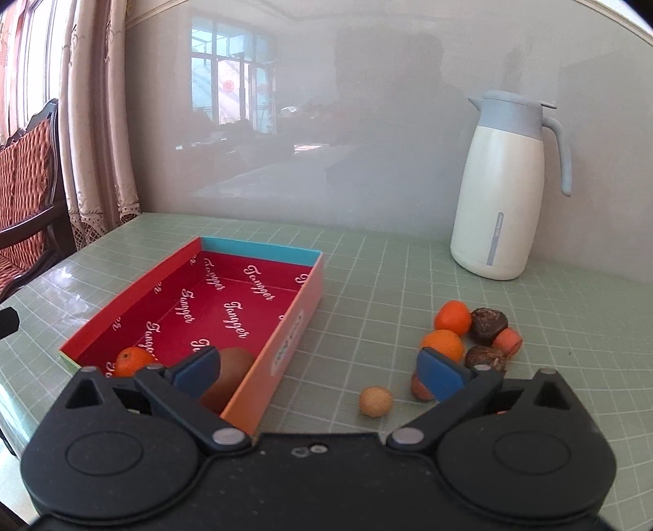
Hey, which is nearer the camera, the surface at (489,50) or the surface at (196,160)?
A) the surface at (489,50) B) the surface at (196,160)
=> A) the surface at (489,50)
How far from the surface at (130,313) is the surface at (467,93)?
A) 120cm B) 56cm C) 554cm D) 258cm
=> B) 56cm
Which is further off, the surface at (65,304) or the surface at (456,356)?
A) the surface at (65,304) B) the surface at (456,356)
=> A) the surface at (65,304)
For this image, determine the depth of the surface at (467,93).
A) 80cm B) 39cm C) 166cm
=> B) 39cm
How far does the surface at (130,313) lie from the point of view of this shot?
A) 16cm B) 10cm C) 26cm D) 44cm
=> C) 26cm
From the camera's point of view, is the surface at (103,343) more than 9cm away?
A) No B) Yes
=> B) Yes
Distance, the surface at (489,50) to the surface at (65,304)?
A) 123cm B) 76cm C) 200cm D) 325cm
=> B) 76cm
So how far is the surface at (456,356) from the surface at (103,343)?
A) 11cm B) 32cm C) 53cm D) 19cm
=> B) 32cm
